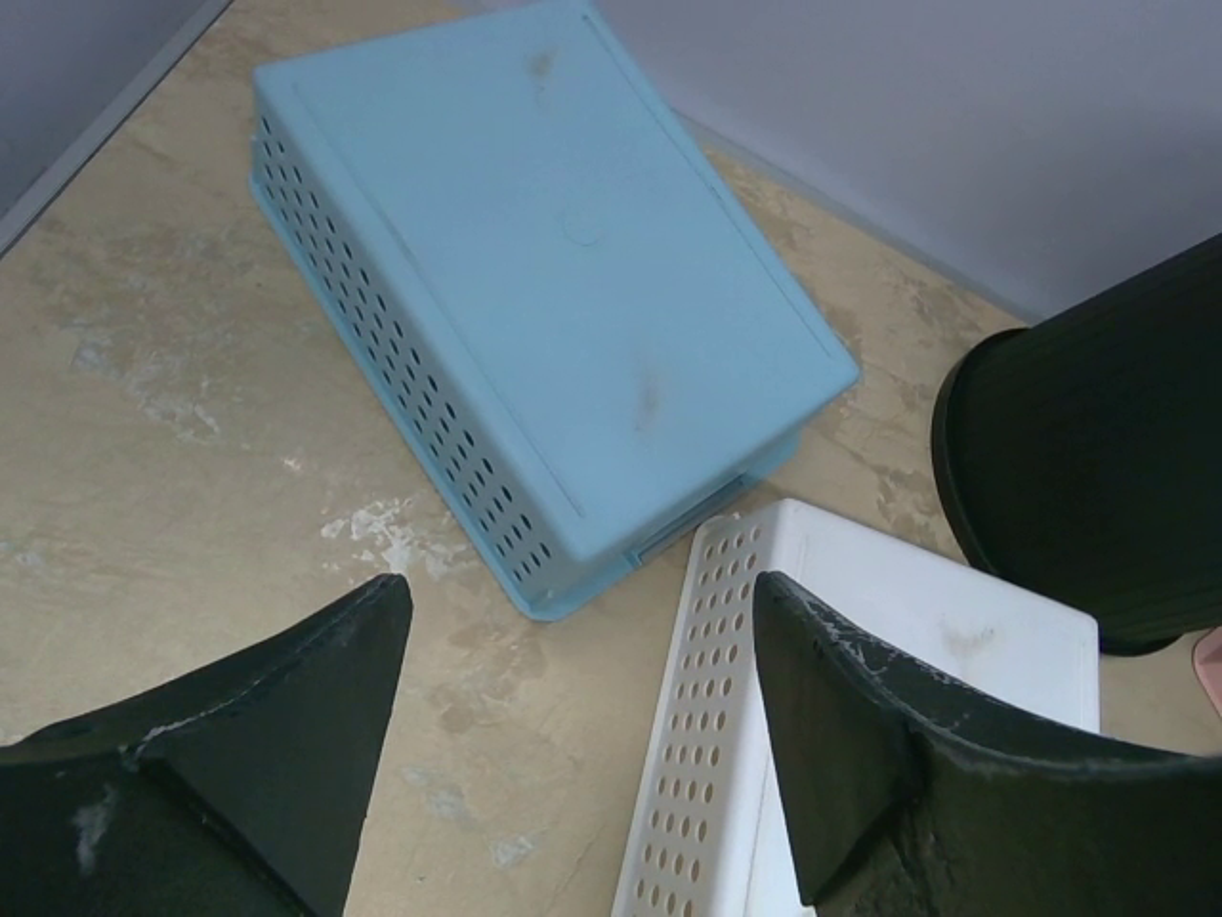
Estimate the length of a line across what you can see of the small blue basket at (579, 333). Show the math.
True span ~ 28.2 cm
Edges: (378, 40), (706, 514)
Span in pixels = sqrt((706 - 378)**2 + (514 - 40)**2) = 576 px
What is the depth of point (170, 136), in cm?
39.0
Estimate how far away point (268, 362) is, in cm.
36.8
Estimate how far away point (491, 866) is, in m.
0.327
